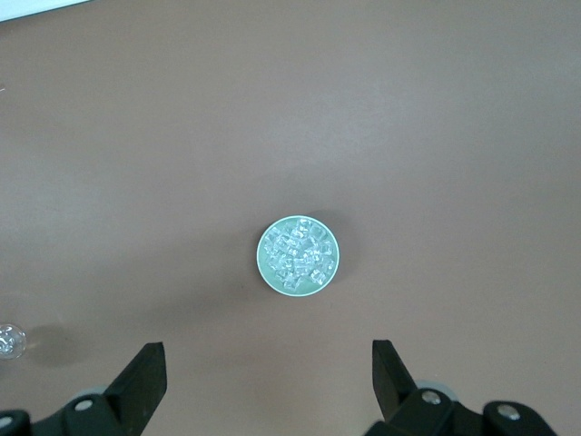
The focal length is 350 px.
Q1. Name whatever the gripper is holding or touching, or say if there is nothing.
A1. nothing

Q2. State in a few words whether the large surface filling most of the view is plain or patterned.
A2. plain, no pattern

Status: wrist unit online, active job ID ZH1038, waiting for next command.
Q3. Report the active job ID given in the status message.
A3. ZH1038

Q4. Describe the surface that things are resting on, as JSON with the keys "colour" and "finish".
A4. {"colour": "greyish beige", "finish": "smooth, slightly glossy"}

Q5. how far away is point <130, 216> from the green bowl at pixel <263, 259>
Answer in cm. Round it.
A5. 25 centimetres

